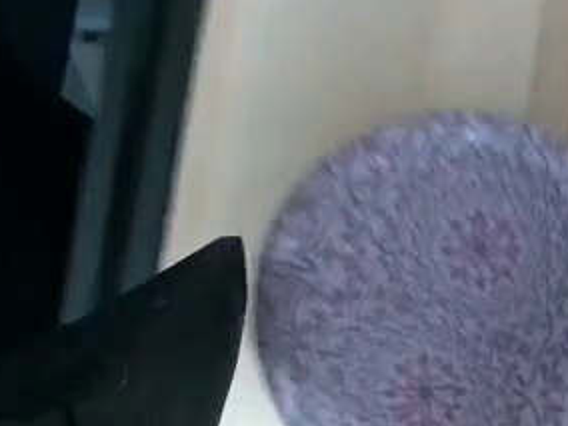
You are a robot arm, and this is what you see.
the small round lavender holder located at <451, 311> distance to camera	0.09 m
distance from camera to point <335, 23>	0.13 m
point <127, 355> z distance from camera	0.07 m
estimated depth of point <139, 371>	0.07 m
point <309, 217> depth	0.09 m
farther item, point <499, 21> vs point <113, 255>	point <113, 255>
